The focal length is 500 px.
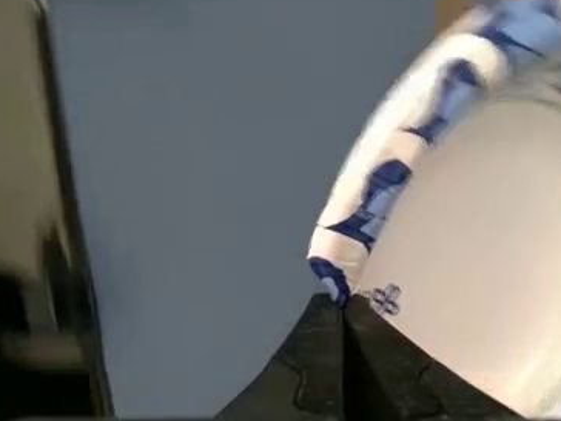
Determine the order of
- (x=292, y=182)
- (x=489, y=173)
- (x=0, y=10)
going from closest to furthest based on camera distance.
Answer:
(x=489, y=173) → (x=292, y=182) → (x=0, y=10)

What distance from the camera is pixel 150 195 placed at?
0.41m

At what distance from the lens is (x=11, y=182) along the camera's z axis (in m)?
0.46

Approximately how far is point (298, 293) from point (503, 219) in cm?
21.1

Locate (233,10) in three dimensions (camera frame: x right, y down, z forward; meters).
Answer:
(-0.039, -0.167, 0.422)

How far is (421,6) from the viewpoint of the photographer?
360 mm

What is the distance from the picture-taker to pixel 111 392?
39.4cm

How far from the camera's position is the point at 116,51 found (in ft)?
1.49

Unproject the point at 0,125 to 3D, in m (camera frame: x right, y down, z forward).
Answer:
(-0.263, -0.080, 0.474)

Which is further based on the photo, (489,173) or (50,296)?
(50,296)

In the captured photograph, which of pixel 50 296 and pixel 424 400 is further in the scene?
pixel 50 296

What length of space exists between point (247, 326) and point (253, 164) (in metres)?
0.12

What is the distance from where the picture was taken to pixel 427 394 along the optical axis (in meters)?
0.06

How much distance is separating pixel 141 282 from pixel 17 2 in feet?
1.05

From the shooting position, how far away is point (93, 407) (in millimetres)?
395

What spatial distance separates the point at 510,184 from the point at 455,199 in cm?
2.3

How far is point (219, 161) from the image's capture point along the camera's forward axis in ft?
1.30

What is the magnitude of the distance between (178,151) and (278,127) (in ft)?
0.29

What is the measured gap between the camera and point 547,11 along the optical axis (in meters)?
0.12

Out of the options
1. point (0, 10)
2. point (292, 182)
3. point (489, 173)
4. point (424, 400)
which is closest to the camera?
point (424, 400)

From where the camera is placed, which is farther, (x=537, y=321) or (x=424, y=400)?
(x=537, y=321)

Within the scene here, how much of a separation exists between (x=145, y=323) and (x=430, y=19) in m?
0.31

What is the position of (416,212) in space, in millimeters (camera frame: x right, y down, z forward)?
(40, 1, 145)
